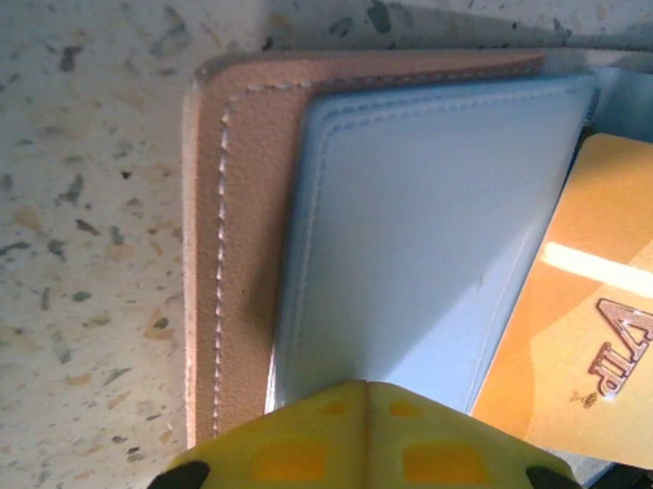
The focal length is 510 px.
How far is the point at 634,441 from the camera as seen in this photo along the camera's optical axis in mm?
129

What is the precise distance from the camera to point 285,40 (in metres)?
0.060

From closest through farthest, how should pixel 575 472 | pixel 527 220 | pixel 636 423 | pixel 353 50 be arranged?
pixel 353 50, pixel 527 220, pixel 636 423, pixel 575 472

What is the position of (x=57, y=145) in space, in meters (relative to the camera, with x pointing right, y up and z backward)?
(-0.028, 0.010, -0.053)

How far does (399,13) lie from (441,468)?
63 mm

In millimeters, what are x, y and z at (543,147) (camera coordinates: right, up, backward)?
(38, 17, -86)

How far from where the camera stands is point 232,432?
7.3 cm

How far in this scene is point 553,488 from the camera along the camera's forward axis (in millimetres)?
58

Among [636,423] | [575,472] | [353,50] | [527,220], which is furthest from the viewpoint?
[575,472]

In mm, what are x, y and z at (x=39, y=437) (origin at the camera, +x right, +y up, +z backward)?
(-39, -26, -71)

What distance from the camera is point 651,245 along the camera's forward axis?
99 mm

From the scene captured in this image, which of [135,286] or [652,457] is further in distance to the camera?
[652,457]

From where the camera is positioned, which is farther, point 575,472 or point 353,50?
point 575,472

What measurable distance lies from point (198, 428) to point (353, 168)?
49 mm

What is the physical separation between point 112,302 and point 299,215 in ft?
0.086

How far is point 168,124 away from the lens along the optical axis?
0.058m

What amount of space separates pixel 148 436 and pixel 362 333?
0.037 m

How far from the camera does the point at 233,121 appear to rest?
57 mm

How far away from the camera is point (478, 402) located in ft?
0.422

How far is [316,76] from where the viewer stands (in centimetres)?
5.9

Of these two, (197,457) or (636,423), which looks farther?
(636,423)

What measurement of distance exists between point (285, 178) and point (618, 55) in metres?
0.074
